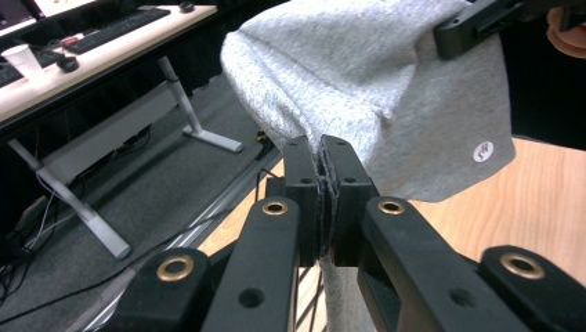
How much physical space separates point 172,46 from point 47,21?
0.57 meters

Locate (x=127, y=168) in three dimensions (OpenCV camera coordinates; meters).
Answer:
(-1.013, 0.011, 1.830)

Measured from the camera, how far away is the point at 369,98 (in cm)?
16.7

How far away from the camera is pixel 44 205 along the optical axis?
5.442 feet

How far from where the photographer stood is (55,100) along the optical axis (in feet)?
2.73

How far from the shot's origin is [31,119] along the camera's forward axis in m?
0.80

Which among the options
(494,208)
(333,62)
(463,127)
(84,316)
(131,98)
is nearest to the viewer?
(333,62)

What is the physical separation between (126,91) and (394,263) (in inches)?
76.92

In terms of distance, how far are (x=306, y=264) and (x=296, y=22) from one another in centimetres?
12.9

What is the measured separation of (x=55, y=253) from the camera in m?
1.42

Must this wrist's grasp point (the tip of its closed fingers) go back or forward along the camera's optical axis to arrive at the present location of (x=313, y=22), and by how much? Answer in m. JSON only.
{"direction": "forward", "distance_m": 0.051}

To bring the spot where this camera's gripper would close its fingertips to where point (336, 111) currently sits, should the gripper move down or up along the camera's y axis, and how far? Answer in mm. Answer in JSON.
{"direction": "up", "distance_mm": 31}

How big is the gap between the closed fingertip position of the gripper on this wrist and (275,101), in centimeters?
4.6

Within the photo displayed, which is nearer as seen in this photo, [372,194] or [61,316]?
[372,194]

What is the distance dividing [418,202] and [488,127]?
0.903 feet

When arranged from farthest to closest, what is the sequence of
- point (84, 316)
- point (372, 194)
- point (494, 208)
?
point (84, 316) > point (494, 208) > point (372, 194)

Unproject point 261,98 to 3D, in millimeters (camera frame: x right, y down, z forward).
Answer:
(-15, -33, 146)

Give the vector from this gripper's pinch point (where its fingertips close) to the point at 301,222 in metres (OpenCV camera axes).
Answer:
(-0.007, 0.014, -0.024)

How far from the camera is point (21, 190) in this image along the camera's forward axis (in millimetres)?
1601

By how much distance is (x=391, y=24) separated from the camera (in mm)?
164

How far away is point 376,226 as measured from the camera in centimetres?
6.9

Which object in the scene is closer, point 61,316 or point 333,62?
point 333,62

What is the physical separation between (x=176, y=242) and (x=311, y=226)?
4.587 feet

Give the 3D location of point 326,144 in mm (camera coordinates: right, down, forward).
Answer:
(12, -8, 111)

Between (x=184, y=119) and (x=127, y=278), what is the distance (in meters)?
1.20

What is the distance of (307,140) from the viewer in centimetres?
12.1

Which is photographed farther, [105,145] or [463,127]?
[105,145]
